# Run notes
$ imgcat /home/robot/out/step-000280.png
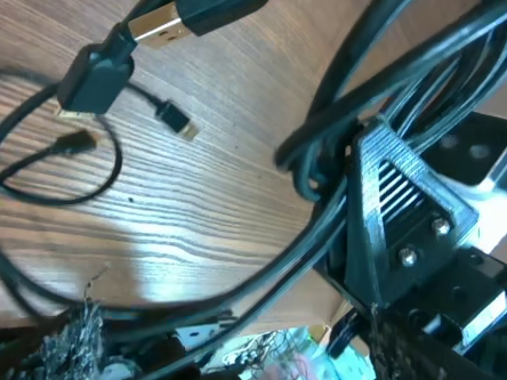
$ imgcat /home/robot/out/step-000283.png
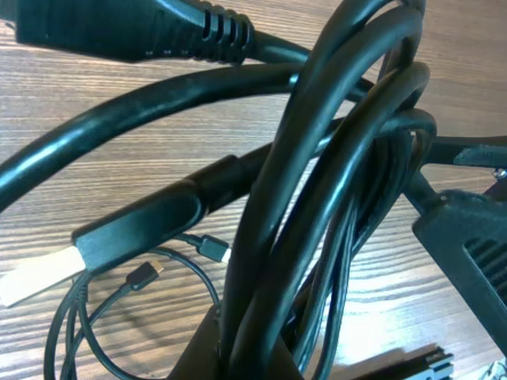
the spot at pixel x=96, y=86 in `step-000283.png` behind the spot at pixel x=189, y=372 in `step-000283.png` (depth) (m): 0.22
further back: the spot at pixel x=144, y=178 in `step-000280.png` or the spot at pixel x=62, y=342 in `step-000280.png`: spot at pixel x=144, y=178 in `step-000280.png`
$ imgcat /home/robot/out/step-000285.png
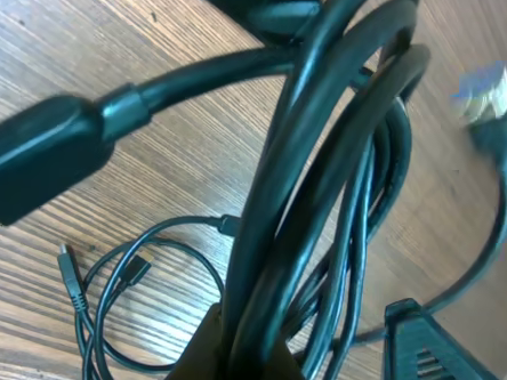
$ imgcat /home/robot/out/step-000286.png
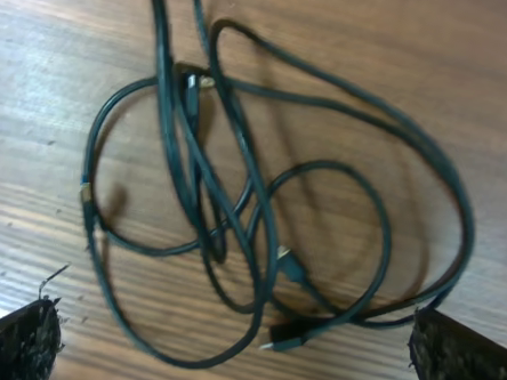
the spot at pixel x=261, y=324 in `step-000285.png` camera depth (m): 0.07
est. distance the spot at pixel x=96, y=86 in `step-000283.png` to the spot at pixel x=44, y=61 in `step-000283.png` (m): 0.04
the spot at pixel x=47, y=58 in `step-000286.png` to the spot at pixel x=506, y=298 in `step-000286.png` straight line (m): 0.40
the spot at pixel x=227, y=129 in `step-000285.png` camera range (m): 0.32
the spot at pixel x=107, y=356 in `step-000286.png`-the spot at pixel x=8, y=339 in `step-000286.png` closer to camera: spot at pixel x=8, y=339 in `step-000286.png`
